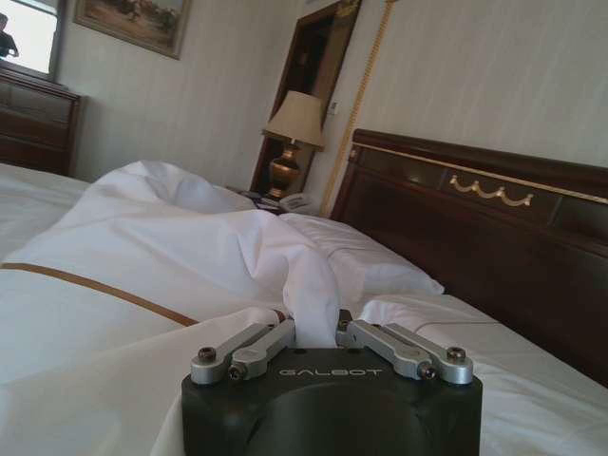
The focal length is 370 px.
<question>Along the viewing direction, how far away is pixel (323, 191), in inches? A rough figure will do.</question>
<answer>Maybe 96 in.</answer>
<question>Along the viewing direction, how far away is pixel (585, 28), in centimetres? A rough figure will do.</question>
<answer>Somewhere near 117 cm.</answer>
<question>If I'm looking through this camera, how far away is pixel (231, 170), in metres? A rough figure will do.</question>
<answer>3.70 m or so.</answer>
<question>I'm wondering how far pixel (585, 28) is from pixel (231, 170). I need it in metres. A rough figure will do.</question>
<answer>Roughly 2.98 m in a straight line.</answer>
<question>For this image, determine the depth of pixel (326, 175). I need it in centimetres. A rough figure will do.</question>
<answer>Pixel (326, 175) sits about 247 cm away.</answer>
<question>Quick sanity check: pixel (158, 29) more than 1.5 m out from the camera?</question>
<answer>yes</answer>
